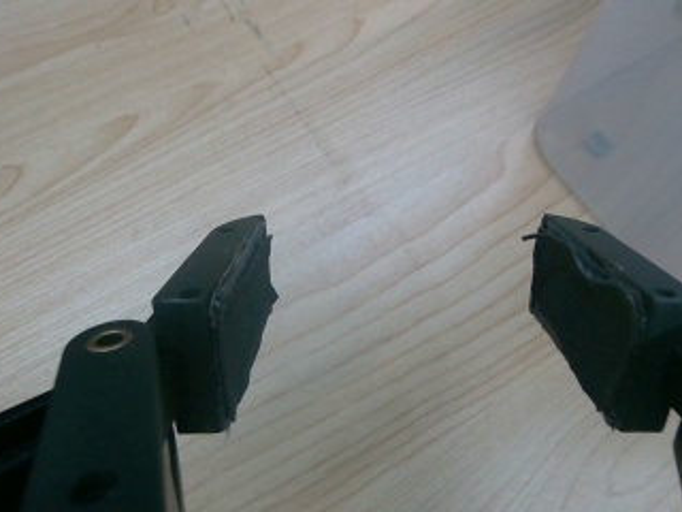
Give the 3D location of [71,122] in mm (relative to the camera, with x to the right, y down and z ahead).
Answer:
(-117, -58, 208)

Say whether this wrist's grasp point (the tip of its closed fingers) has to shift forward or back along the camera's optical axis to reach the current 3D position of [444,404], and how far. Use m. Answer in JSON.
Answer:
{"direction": "forward", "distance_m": 0.050}

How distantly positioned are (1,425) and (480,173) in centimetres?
17.7

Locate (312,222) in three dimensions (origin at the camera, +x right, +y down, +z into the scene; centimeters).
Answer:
(-1.1, -1.3, 18.8)

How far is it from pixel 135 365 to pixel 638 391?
8.0 cm

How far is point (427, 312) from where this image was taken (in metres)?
0.173

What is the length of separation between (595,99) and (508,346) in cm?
9.6

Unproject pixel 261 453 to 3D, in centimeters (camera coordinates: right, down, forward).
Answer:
(-2.6, 6.6, 15.6)

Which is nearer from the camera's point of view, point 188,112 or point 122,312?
point 122,312

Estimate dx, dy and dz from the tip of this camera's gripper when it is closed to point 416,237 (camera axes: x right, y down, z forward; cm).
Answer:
(1.4, -0.9, 7.4)

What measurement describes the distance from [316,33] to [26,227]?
154 millimetres

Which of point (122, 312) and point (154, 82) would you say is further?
point (154, 82)

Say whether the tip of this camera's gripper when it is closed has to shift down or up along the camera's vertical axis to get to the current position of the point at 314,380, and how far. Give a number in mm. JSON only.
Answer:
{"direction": "down", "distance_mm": 42}

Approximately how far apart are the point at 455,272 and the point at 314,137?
8.4 centimetres

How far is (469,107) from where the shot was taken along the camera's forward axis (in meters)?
0.209

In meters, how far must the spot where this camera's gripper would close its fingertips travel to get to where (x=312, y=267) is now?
0.075

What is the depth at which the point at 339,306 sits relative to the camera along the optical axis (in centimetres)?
17.5

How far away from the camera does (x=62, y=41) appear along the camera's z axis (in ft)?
0.740

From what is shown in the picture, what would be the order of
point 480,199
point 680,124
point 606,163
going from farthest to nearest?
1. point 480,199
2. point 606,163
3. point 680,124

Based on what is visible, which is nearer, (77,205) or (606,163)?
(606,163)

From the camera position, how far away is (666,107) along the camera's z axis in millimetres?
139

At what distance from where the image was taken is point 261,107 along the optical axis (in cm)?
21.0

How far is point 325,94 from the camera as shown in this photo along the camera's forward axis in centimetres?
21.3

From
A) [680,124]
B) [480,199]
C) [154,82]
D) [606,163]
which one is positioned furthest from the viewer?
[154,82]

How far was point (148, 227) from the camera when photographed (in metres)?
0.188

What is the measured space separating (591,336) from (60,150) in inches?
8.35

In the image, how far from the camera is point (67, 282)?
7.07 inches
